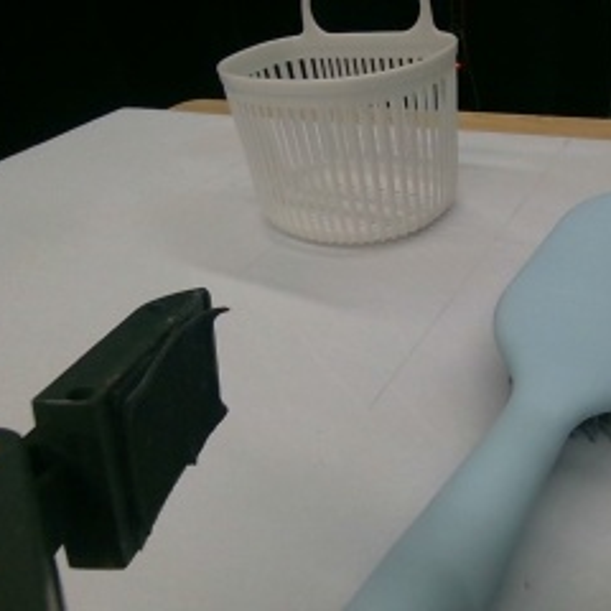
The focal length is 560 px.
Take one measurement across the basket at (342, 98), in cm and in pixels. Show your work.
Real size ≈ 11.8 cm
Opposite edges: (235, 122), (454, 122)
Size in the image = 454 − 235 = 219 px
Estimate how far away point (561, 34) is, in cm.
147.4
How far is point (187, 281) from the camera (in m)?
0.308
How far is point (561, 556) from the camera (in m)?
0.159
